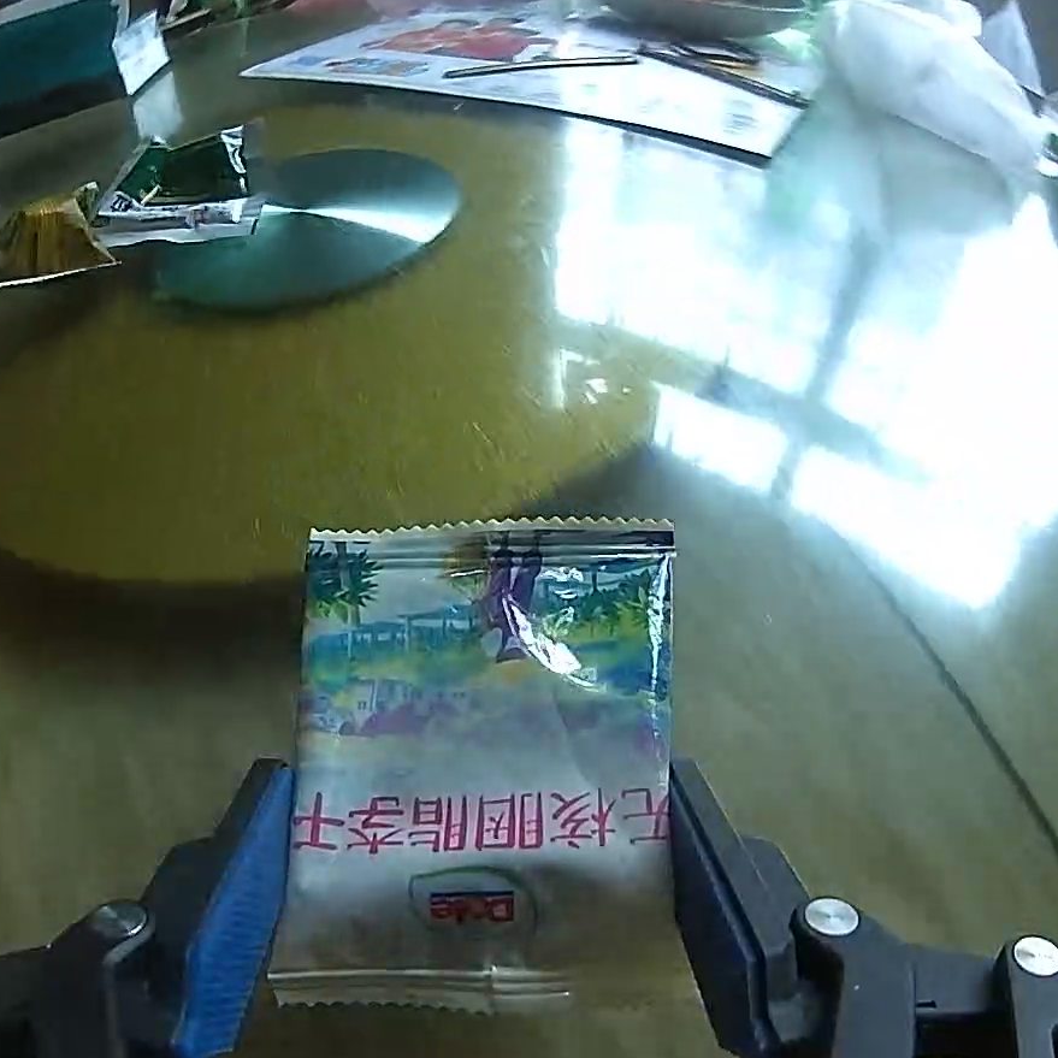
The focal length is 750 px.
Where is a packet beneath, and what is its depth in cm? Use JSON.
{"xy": [479, 840], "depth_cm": 9.5}
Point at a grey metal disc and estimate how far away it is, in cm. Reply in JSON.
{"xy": [346, 216], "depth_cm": 24.2}
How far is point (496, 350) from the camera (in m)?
0.201
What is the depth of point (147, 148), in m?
0.245
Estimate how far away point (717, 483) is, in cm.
18.6
